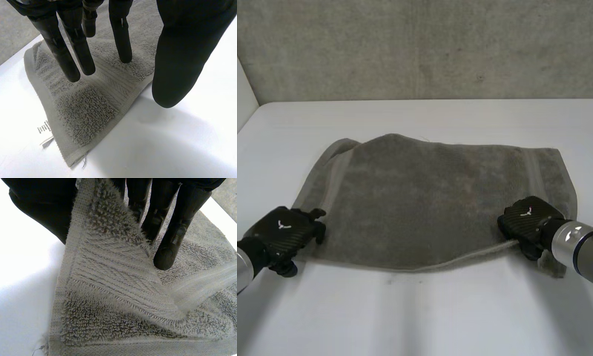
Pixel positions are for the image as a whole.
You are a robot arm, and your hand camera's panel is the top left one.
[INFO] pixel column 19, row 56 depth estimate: 53 cm.
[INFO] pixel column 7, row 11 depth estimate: 54 cm.
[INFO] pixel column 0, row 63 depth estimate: 56 cm.
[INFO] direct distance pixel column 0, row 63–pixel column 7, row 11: 20 cm.
